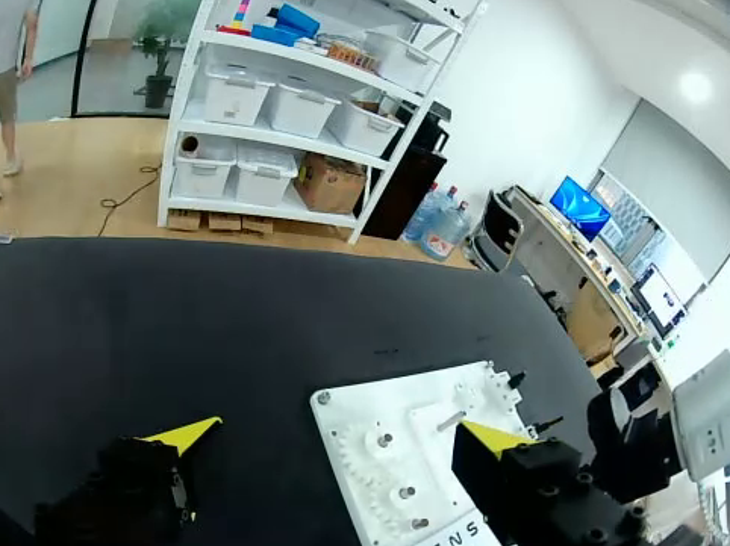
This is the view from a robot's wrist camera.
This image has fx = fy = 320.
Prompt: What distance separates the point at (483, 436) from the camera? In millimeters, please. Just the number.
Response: 87

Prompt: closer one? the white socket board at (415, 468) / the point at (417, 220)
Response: white socket board at (415, 468)

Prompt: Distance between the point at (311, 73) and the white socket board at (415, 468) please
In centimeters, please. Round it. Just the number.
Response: 179

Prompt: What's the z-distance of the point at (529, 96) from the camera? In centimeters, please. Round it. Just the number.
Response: 194

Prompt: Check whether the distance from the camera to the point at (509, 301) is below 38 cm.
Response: No

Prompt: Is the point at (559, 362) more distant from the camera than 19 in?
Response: Yes

